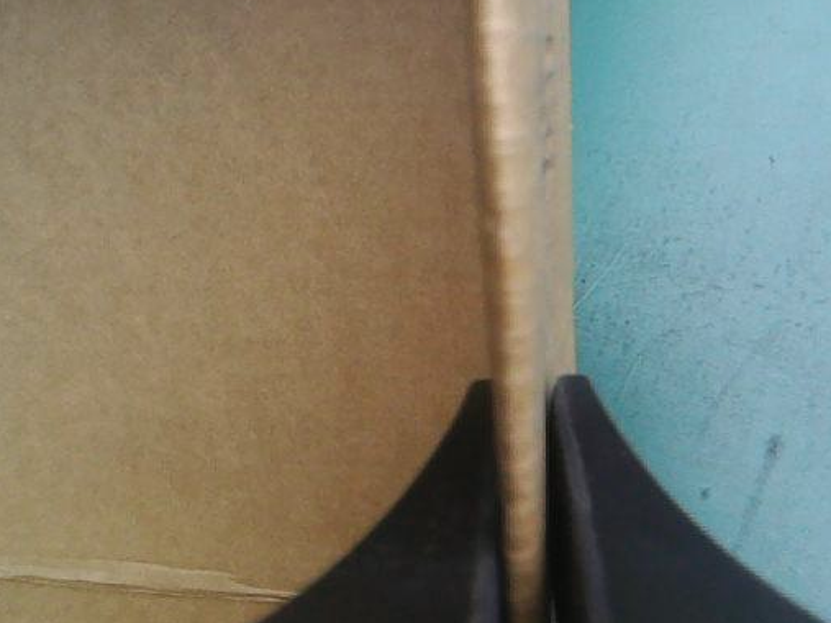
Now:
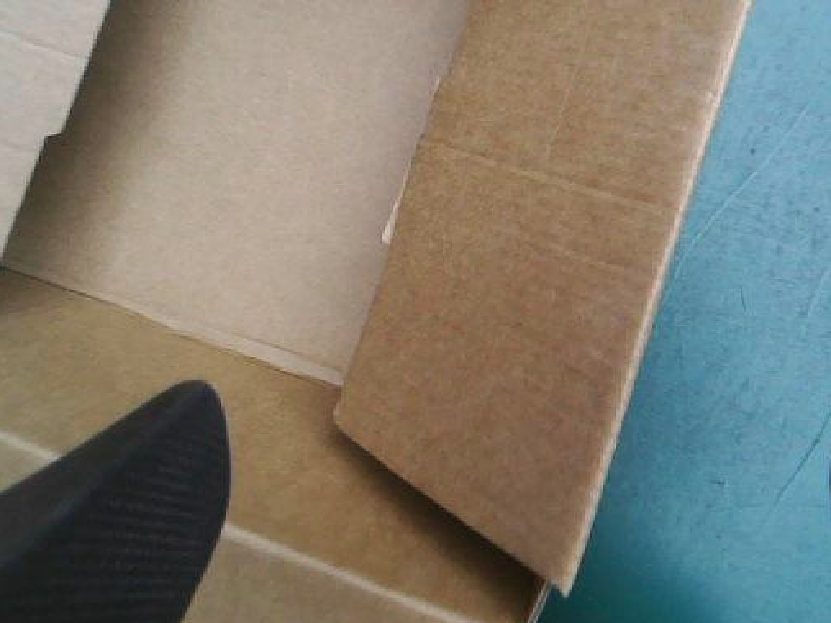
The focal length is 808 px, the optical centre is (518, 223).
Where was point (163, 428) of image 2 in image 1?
on the gripper
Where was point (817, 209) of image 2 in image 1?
[627, 321]
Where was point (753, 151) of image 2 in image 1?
[582, 281]
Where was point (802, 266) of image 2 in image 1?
[616, 363]
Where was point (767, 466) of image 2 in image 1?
hidden
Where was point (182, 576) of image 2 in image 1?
on the gripper
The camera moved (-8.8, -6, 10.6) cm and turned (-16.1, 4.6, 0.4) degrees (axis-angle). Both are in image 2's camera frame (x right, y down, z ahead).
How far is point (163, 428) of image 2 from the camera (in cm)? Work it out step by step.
Same point in image 1: it moves with the camera, so can't triangulate
Depth by eye ≈ 10.2 cm
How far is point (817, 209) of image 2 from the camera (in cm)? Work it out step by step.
Same point in image 1: (627, 321)
Lens distortion: small
With the camera's turn undone = (627, 321) rotated by (16.1, -4.6, -0.4) degrees = (561, 92)
Shift in x = 561 − 817 = -256 px
Pixels from centre = 561 − 518 = 43 px
Depth = (focal length × move right − pixels from centre × move ahead) / shift = (808 × (-8.8) − 43 × 10.6) / (-256) = (-7110.4 − 455.8) / (-256) = -7566.2 / (-256) = 29.6 cm
